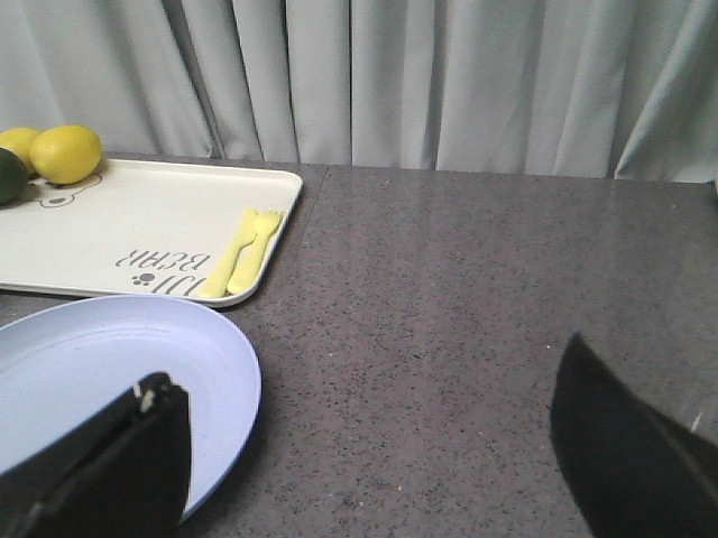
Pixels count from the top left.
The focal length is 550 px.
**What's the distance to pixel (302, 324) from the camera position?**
Maybe 18.3 inches.

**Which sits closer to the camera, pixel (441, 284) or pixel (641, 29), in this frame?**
The closer one is pixel (441, 284).

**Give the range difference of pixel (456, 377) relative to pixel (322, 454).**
2.3 inches behind.

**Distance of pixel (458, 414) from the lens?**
15.2 inches.

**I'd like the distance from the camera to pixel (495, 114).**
The depth is 27.0 inches.

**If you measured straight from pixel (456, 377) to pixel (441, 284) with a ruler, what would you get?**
Around 4.7 inches, point to point.

